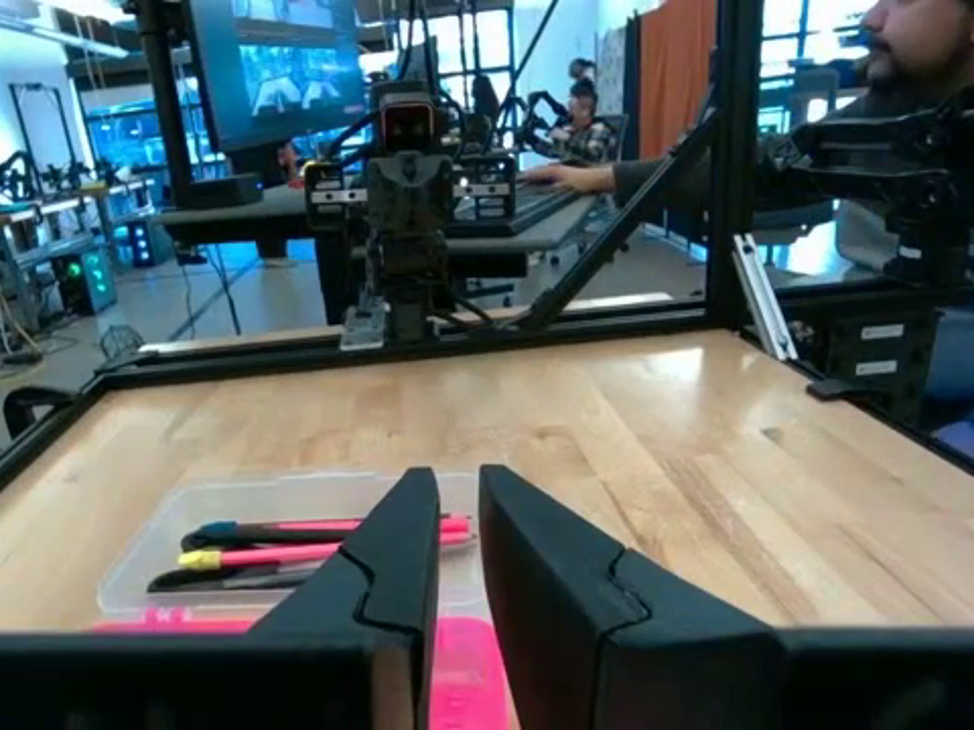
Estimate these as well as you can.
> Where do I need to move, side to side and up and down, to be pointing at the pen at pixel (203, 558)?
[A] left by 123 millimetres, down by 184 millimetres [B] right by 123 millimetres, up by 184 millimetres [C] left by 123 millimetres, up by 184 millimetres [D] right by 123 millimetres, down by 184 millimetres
A
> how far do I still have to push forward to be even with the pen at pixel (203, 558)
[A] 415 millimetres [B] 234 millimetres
B
